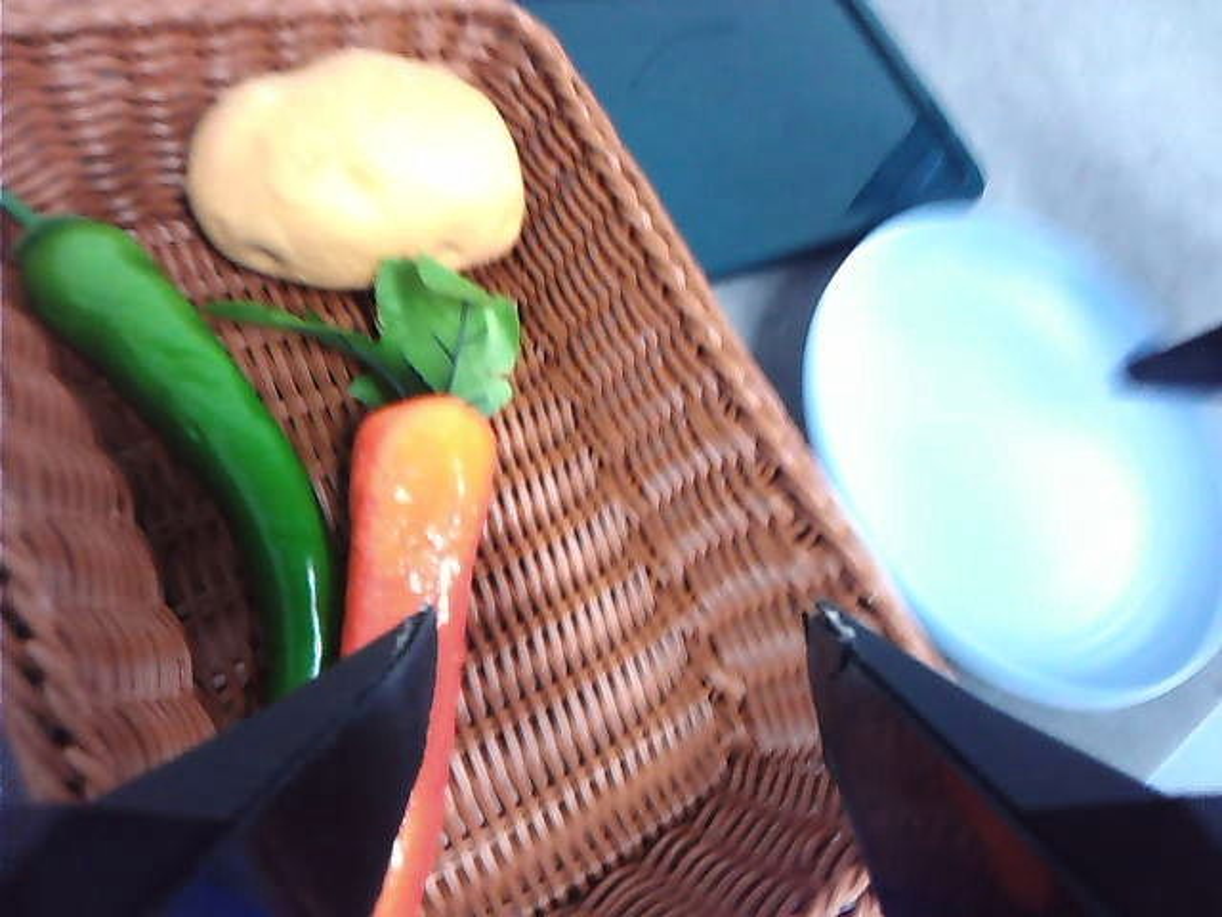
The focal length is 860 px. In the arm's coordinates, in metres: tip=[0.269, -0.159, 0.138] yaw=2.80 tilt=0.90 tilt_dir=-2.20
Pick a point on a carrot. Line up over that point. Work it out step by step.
Carrot: pixel (426, 449)
Going straight down, the gripper lands at: (471, 765)
Gap right in the image ≈ -0.026 m
Gap up in the image ≈ 0.068 m
Image right, in the arm's axes = (cos(yaw), sin(yaw)) = (cos(2.80), sin(2.80)) = (-0.942, 0.335)
Image up, in the arm's axes = (-sin(yaw), cos(yaw)) = (-0.335, -0.942)
Move = gap right × image right + gap up × image up = -0.026 × (-0.942, 0.335) + 0.068 × (-0.335, -0.942) = (0.002, -0.073) m
Target = tip + move = (0.269, -0.159) + (0.002, -0.073) = (0.271, -0.232) m
Length of the move = √(0.002² + (-0.073)²) = 0.073 m
Already lined up (within 0.02 m)? 0.073 ≥ 0.02, so no
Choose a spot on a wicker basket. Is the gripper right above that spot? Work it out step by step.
Wicker basket: pixel (638, 774)
Going straight down, the gripper lands at: (471, 765)
Gap right in the image ≈ 0.051 m
Gap up in the image ≈ 0.001 m
Image right, in the arm's axes = (cos(yaw), sin(yaw)) = (cos(2.80), sin(2.80)) = (-0.942, 0.335)
Image up, in the arm's axes = (-sin(yaw), cos(yaw)) = (-0.335, -0.942)
Move = gap right × image right + gap up × image up = 0.051 × (-0.942, 0.335) + 0.001 × (-0.335, -0.942) = (-0.048, 0.016) m
Target = tip + move = (0.269, -0.159) + (-0.048, 0.016) = (0.221, -0.143) m
Length of the move = √((-0.048)² + 0.016²) = 0.051 m
Lined up (within 0.02 m)? 0.051 ≥ 0.02, so no
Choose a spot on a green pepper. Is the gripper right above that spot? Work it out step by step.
Green pepper: pixel (96, 285)
Going straight down, the gripper lands at: (471, 765)
Gap right in the image ≈ -0.111 m
Gap up in the image ≈ 0.103 m
Image right, in the arm's axes = (cos(yaw), sin(yaw)) = (cos(2.80), sin(2.80)) = (-0.942, 0.335)
Image up, in the arm's axes = (-sin(yaw), cos(yaw)) = (-0.335, -0.942)
Move = gap right × image right + gap up × image up = -0.111 × (-0.942, 0.335) + 0.103 × (-0.335, -0.942) = (0.070, -0.134) m
Target = tip + move = (0.269, -0.159) + (0.070, -0.134) = (0.339, -0.293) m
Length of the move = √(0.070² + (-0.134)²) = 0.151 m
Lined up (within 0.02 m)? 0.151 ≥ 0.02, so no
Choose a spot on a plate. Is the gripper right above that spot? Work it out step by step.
Plate: pixel (1033, 491)
Going straight down, the gripper lands at: (471, 765)
Gap right in the image ≈ 0.235 m
Gap up in the image ≈ 0.127 m
Image right, in the arm's axes = (cos(yaw), sin(yaw)) = (cos(2.80), sin(2.80)) = (-0.942, 0.335)
Image up, in the arm's axes = (-sin(yaw), cos(yaw)) = (-0.335, -0.942)
Move = gap right × image right + gap up × image up = 0.235 × (-0.942, 0.335) + 0.127 × (-0.335, -0.942) = (-0.264, -0.041) m
Target = tip + move = (0.269, -0.159) + (-0.264, -0.041) = (0.005, -0.200) m
Length of the move = √((-0.264)² + (-0.041)²) = 0.267 m
Lined up (within 0.02 m)? 0.267 ≥ 0.02, so no
